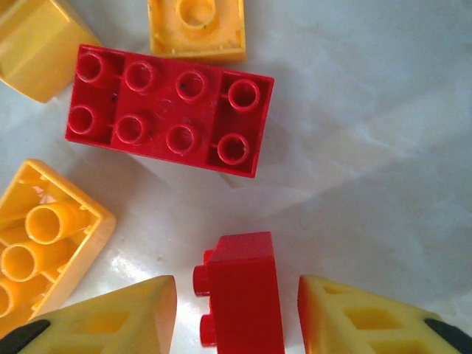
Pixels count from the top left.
Prompt: How wide is the red eight-stud brick, for grasping purposes? Tell me briefly.
Response: 31 mm wide.

Prompt: Can u tell how long the red eight-stud brick is
Tell me briefly.
Response: Roughly 63 mm.

